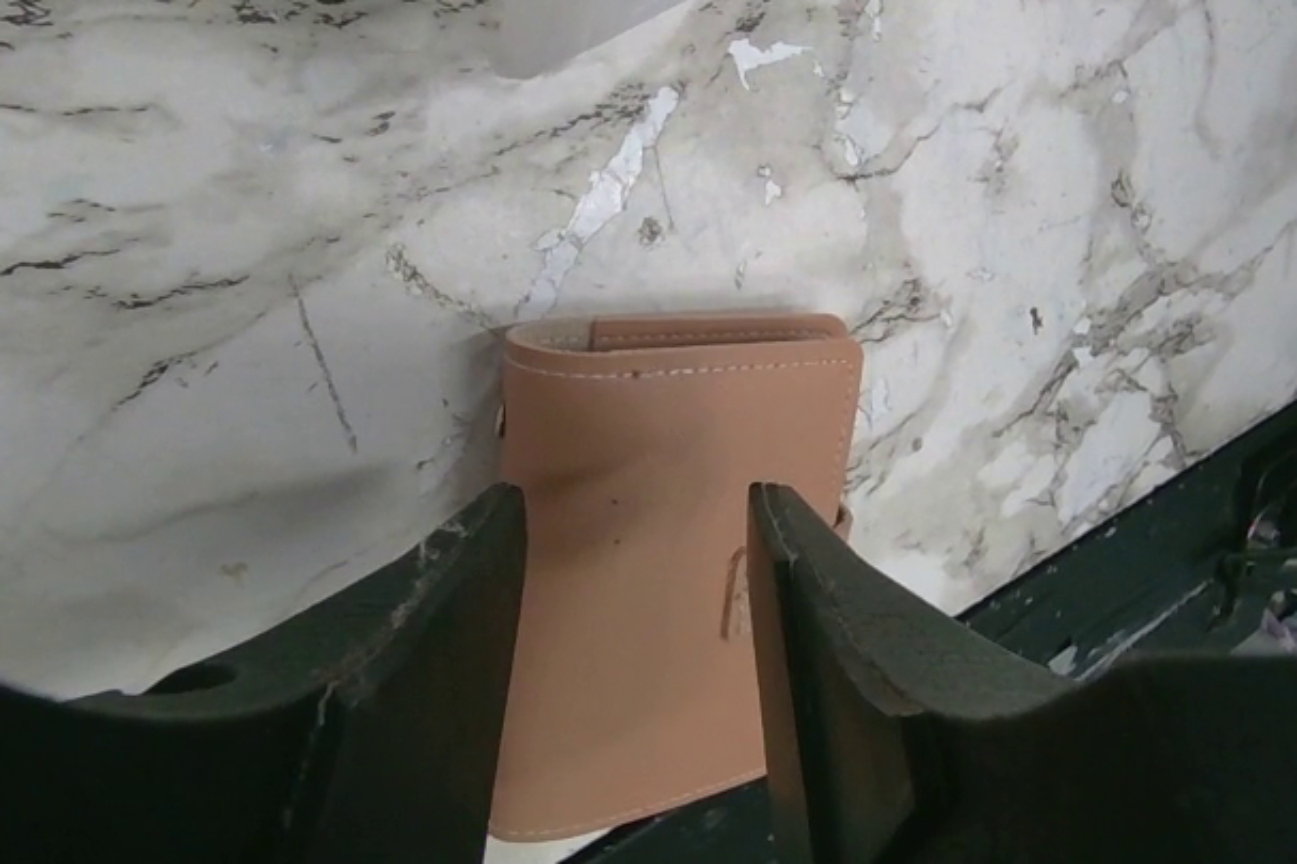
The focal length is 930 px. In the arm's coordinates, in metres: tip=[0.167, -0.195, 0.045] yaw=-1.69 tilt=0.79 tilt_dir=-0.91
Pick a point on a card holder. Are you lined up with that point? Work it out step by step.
Card holder: pixel (666, 408)
Spot straight below the gripper: (588, 468)
Error right in the image ≈ 0.015 m
Error up in the image ≈ 0.009 m
Image right, in the arm's axes = (cos(yaw), sin(yaw)) = (cos(-1.69), sin(-1.69)) = (-0.119, -0.993)
Image up, in the arm's axes = (-sin(yaw), cos(yaw)) = (0.993, -0.119)
Move = error right × image right + error up × image up = 0.015 × (-0.119, -0.993) + 0.009 × (0.993, -0.119) = (0.007, -0.016) m
New position = tip + move = (0.167, -0.195) + (0.007, -0.016) = (0.174, -0.211) m
Distance to move = √(0.007² + (-0.016)²) = 0.017 m
Lined up (within 0.02 m)? 0.017 < 0.02, so yes
